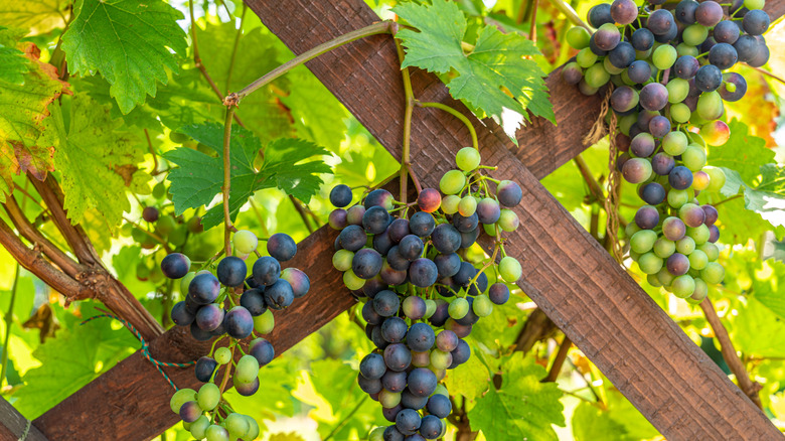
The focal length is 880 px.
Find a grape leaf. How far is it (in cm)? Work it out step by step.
Location: (245, 175)
Opposite edges: (168, 177), (329, 167)
Size in pixels = √((329 − 168)² + (177 − 167)²) = 161 px
Physical size ≈ 9.5 cm
Depth = focal length × physical size ÷ size in pixels = 880 × 9.5 ÷ 161 = 51.9 cm
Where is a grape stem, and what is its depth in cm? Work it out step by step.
Location: (456, 116)
Opposite edges: (416, 101), (478, 142)
Size in pixels = √((478 − 416)² + (142 − 101)²) = 74 px
Physical size ≈ 4.3 cm
Depth = focal length × physical size ÷ size in pixels = 880 × 4.3 ÷ 74 = 51.1 cm
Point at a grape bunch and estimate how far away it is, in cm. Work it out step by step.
Location: (424, 286)
Opposite edges: (394, 439), (462, 149)
Size in pixels = √((462 − 394)² + (439 − 149)²) = 298 px
Physical size ≈ 16.3 cm
Depth = focal length × physical size ÷ size in pixels = 880 × 16.3 ÷ 298 = 48.1 cm
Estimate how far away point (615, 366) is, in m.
0.533
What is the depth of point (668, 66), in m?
0.503
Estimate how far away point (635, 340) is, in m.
0.532
